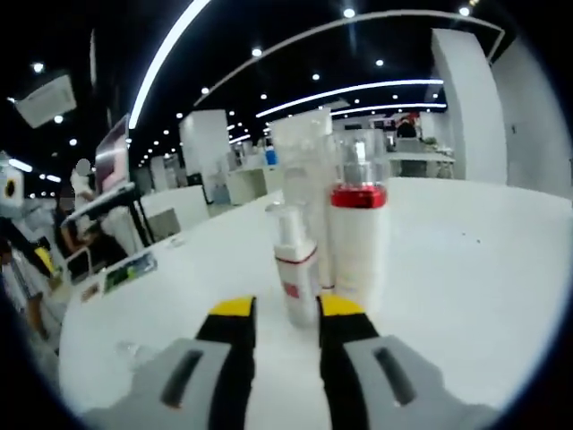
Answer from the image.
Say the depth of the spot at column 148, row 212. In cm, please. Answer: Along the camera's viewing axis, the spot at column 148, row 212 is 149.6 centimeters out.
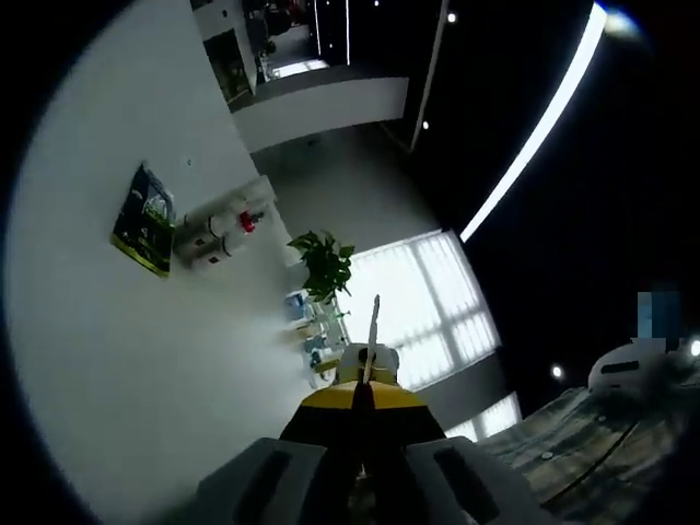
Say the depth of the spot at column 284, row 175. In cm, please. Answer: Along the camera's viewing axis, the spot at column 284, row 175 is 300.6 centimeters out.
